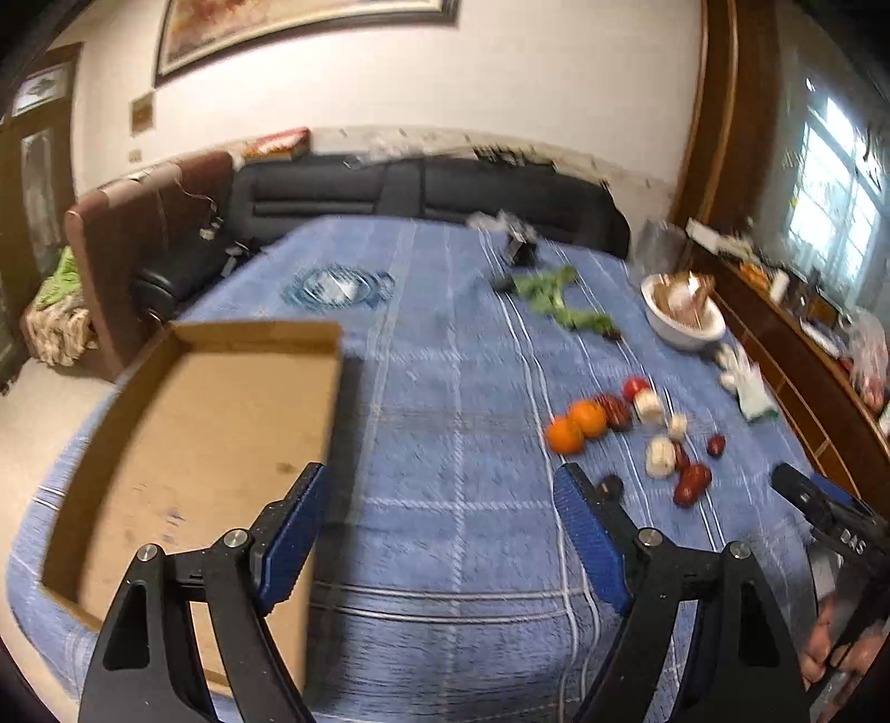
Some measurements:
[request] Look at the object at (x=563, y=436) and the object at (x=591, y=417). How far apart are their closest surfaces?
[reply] 0.011 m.
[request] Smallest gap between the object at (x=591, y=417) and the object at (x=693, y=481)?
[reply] 0.083 m.
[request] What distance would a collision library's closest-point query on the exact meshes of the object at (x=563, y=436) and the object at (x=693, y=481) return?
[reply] 0.096 m.
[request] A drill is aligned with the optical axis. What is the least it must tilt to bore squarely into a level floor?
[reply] 52°.
